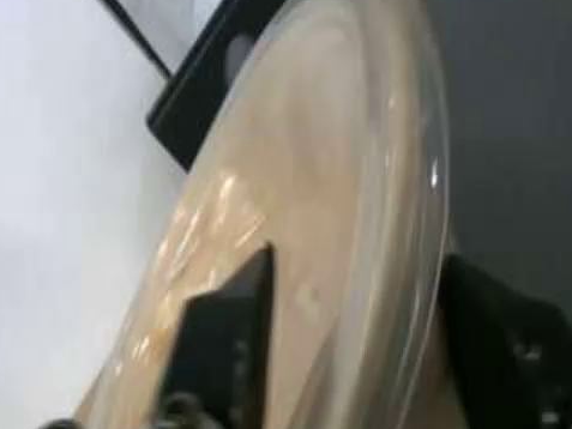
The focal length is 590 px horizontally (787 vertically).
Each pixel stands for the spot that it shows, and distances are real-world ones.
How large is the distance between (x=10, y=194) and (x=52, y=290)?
0.083 meters

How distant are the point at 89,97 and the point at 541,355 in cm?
58.7

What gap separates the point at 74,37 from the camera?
0.610 meters

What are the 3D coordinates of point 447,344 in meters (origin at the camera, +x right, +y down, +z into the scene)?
(0.034, 0.020, 0.120)

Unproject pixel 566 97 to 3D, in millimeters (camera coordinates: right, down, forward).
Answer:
(100, -31, 207)

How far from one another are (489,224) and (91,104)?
50.2cm

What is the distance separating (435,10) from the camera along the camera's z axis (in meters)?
0.362

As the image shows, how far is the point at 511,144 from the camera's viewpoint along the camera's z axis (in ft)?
0.720

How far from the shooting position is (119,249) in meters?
0.632

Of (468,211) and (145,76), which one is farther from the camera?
(145,76)

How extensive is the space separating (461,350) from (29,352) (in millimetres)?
594

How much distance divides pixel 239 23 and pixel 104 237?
247 mm

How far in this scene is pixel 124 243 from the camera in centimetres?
63.3

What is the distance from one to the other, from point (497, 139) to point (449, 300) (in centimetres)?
12.3

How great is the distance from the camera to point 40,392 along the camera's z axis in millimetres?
621

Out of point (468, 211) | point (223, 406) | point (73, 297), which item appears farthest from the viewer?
point (73, 297)

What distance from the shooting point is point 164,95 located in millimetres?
483

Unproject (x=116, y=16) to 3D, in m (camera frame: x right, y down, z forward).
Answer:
(-0.172, -0.151, 0.625)

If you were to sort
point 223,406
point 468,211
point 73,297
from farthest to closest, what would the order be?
1. point 73,297
2. point 468,211
3. point 223,406

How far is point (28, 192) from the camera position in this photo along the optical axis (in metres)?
0.607

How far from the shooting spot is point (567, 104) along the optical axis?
0.671 feet
